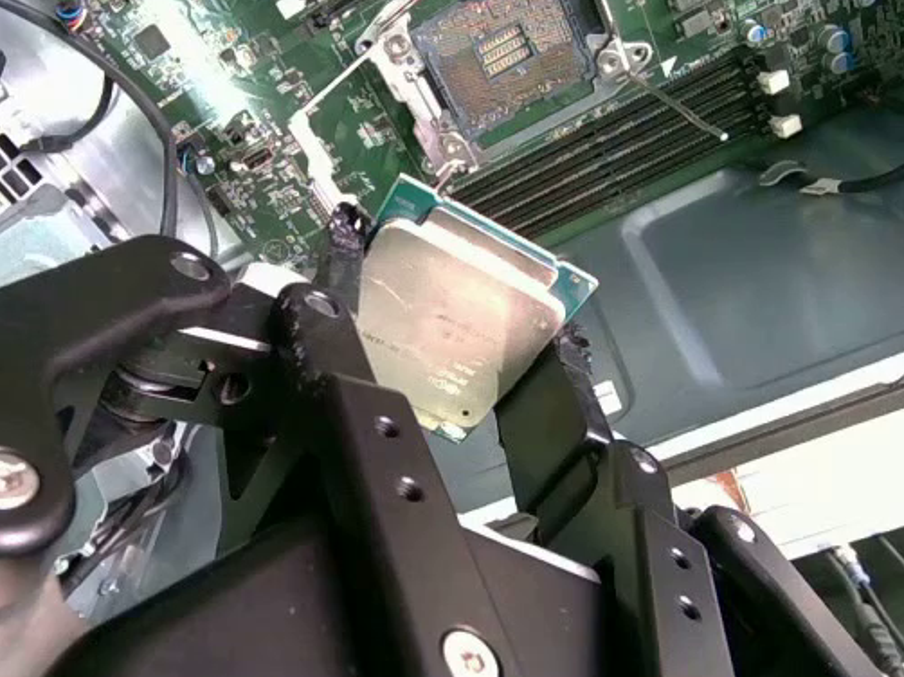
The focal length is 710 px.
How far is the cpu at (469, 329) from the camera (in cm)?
14.9
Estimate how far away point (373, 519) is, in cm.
7.4
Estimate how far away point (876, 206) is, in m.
0.252
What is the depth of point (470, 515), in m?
0.224
